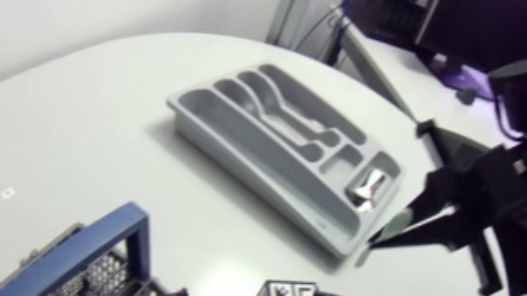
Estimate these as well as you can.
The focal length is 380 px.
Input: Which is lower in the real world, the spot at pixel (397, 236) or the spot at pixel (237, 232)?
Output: The spot at pixel (237, 232)
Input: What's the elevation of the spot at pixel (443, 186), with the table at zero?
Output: 24.3 cm
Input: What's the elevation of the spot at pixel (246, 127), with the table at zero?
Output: 4.0 cm
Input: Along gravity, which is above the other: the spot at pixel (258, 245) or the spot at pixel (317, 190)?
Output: The spot at pixel (317, 190)
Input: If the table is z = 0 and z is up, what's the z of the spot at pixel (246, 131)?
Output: 3.3 cm
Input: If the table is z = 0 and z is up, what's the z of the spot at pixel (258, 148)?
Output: 2.1 cm
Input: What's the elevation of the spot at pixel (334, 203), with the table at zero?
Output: 2.7 cm
